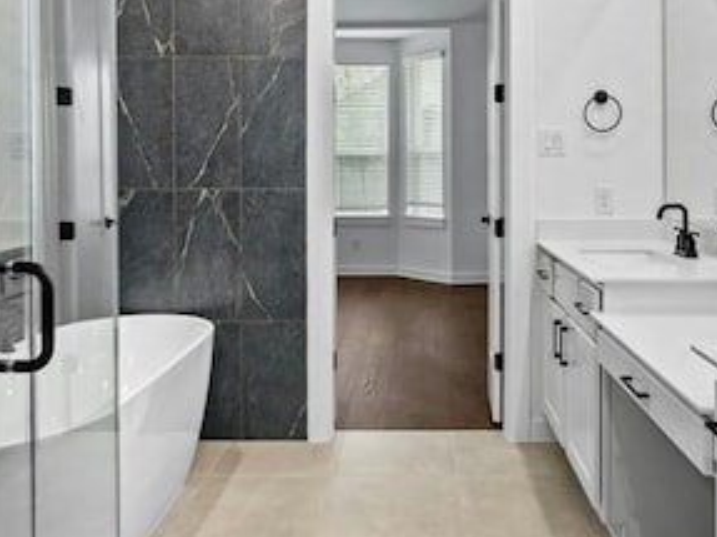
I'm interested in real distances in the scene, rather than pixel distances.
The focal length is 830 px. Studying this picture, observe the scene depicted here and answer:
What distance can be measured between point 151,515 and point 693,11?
270cm

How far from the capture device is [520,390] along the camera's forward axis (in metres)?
3.67

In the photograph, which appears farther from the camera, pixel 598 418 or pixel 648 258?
pixel 648 258

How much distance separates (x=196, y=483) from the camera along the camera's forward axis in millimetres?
3384

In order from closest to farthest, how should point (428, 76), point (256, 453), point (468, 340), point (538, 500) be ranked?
point (538, 500), point (256, 453), point (468, 340), point (428, 76)

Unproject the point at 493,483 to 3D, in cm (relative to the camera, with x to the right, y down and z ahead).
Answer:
(53, 82, 326)

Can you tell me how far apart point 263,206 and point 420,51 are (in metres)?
4.66

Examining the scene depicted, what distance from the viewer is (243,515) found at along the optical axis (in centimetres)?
307

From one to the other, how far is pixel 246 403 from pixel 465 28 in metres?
4.86

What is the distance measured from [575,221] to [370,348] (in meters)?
2.18

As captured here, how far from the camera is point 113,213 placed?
2.06 meters

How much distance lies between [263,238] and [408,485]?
1.20 metres

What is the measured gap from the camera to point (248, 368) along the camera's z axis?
12.3ft

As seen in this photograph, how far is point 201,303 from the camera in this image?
146 inches

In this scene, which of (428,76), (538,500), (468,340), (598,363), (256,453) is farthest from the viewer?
(428,76)

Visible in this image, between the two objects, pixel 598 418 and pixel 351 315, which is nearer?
pixel 598 418

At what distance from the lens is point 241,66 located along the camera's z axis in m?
3.55

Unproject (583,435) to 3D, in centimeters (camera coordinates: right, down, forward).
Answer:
(78, 57, 286)

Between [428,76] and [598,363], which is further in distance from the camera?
[428,76]

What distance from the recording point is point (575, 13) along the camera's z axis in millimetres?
3458

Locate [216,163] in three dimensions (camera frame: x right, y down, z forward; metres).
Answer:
(-0.61, -0.47, 3.62)

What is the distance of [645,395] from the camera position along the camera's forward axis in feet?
6.83

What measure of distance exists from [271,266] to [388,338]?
2.17 m
